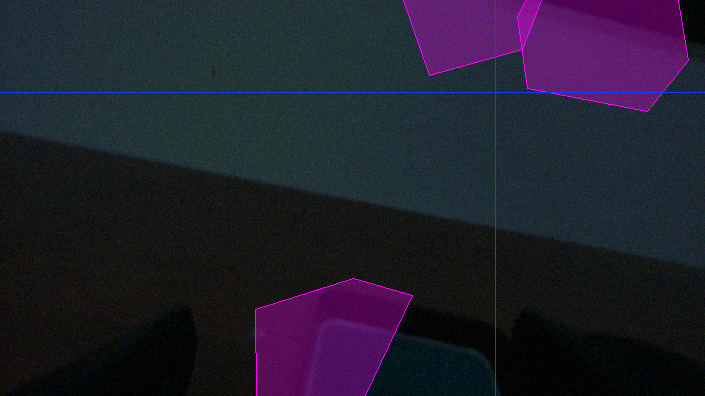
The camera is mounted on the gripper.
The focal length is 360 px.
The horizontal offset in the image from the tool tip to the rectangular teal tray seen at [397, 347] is 4.0 centimeters right.
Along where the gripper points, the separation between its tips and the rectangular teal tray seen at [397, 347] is 17.0 centimeters.
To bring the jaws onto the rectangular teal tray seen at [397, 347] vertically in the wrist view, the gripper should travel 20.3 centimeters down.
